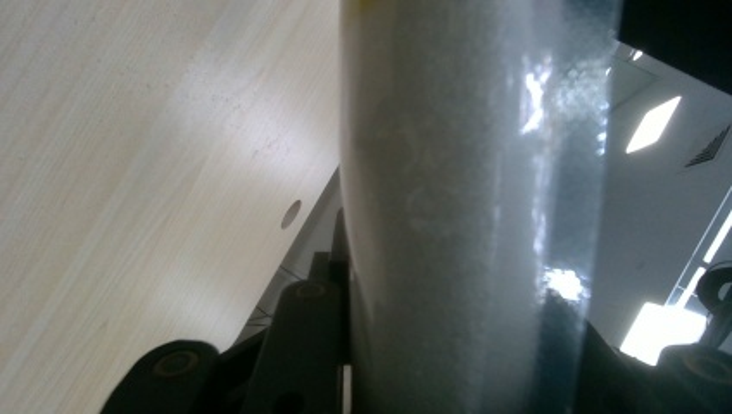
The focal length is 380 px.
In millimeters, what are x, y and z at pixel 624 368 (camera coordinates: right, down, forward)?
(43, 27, 62)

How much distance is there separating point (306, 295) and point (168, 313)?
1.247 ft

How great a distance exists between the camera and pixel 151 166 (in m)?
0.26

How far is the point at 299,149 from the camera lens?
1.538ft

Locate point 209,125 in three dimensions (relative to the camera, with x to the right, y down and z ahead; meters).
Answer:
(-0.119, -0.063, 0.287)

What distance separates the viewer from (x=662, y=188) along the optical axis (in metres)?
2.65

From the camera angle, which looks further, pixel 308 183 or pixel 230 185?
pixel 308 183

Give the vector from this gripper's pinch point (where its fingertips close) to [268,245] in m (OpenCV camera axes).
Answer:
(-0.152, 0.051, 0.445)

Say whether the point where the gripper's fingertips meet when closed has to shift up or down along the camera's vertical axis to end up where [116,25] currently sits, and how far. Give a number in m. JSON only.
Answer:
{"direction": "up", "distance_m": 0.095}

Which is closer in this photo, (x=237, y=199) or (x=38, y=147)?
(x=38, y=147)

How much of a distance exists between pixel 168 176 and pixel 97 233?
0.06 meters

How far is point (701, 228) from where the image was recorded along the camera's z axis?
2.40 meters

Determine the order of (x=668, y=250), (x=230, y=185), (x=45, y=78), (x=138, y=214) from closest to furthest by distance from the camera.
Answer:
(x=45, y=78) → (x=138, y=214) → (x=230, y=185) → (x=668, y=250)

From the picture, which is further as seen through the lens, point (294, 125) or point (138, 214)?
point (294, 125)

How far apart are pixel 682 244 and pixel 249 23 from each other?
310.8 cm

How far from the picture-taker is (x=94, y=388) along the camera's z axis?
33.9 cm

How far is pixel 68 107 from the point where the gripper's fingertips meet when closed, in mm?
178

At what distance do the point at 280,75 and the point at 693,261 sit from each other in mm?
3008

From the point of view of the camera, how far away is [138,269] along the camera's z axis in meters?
0.30

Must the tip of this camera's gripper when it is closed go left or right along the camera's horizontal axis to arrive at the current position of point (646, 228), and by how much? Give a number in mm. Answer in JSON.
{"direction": "right", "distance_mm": 1996}

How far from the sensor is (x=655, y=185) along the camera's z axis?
8.840 feet

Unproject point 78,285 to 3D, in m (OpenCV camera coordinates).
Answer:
(-0.195, 0.054, 0.253)

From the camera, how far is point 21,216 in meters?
0.19

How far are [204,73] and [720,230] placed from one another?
122.81 inches

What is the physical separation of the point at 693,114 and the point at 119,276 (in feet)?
11.50

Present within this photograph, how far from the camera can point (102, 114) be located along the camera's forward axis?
201 mm

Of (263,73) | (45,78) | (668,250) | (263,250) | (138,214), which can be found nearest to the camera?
(45,78)
